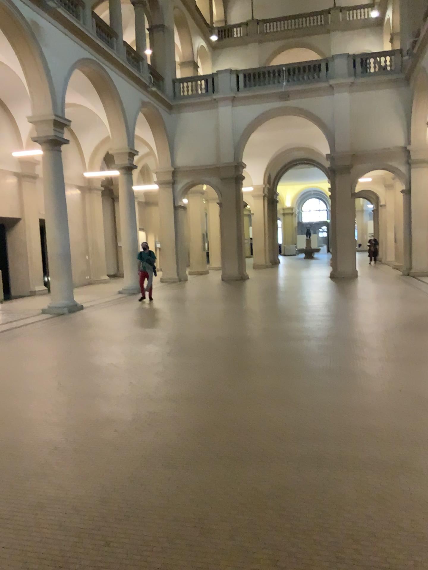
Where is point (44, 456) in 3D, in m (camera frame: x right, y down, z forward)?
(-1.25, 1.32, 3.53)

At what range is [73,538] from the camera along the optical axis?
8.30 ft

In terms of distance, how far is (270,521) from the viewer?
260 cm

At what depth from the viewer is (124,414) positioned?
434 centimetres

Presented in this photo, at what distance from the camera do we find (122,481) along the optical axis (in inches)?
122

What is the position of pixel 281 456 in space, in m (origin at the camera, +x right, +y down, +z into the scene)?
(0.48, 1.26, 3.36)

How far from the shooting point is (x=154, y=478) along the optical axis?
3.12m

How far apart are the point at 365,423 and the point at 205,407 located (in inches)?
56.0

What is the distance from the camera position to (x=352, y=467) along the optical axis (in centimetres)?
316

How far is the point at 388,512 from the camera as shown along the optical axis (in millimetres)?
2645

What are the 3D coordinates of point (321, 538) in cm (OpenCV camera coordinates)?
(55, 134, 244)

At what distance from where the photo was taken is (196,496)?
113 inches

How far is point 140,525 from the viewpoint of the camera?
262 cm

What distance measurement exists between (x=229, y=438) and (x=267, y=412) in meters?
0.65
